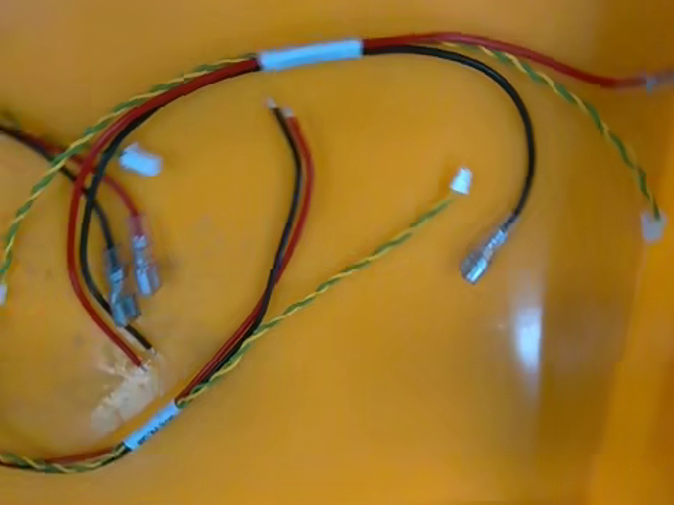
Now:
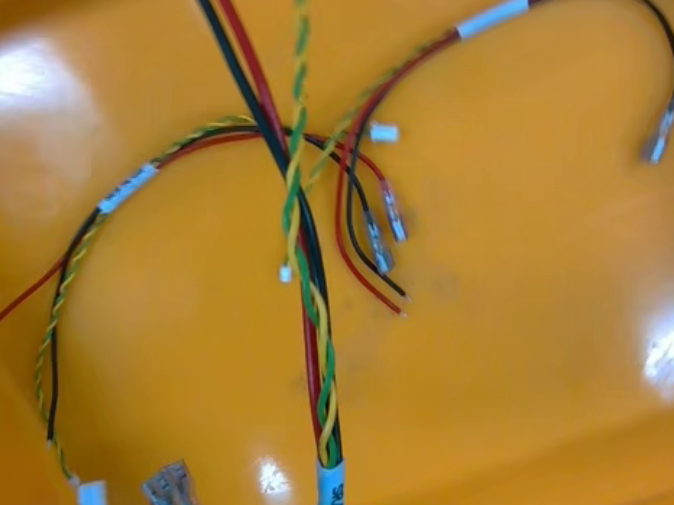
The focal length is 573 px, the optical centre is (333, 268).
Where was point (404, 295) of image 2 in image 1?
[148, 348]
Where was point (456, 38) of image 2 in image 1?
[254, 70]
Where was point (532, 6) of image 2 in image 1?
[368, 55]
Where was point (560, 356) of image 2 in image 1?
[322, 445]
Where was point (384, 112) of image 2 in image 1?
[145, 135]
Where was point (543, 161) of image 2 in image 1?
[343, 243]
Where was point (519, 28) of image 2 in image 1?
[346, 78]
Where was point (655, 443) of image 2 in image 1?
out of view
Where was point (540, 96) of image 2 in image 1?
[355, 168]
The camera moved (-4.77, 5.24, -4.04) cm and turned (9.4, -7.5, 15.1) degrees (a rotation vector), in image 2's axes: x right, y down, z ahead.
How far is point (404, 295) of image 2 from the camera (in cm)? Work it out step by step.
Same point in image 1: (148, 348)
Lens distortion: small
With the camera's turn undone = (148, 348) rotated by (-9.4, 7.5, -15.1) degrees = (261, 479)
Shift in y = 479 - 295 = 184 px
Pixels from centre = 479 - 268 = 211 px
Depth = (focal length * move down - pixels from centre * move ahead) / shift = (573 * 5.24 - 211 * (-4.04)) / 184 = (3002.52 - (-852.44)) / 184 = 3854.96 / 184 = 21.0 cm
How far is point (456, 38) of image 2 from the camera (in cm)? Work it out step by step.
Same point in image 1: (254, 70)
Lens distortion: small
With the camera's turn undone = (254, 70) rotated by (-9.4, 7.5, -15.1) degrees = (296, 188)
Shift in x = 296 - 456 = -160 px
Pixels from centre = 296 - 333 = -37 px
Depth = (focal length * move right - pixels from centre * move ahead) / shift = (573 * (-4.77) - (-37) * (-4.04)) / (-160) = (-2733.21 - 149.48) / (-160) = -2882.69 / (-160) = 18.0 cm
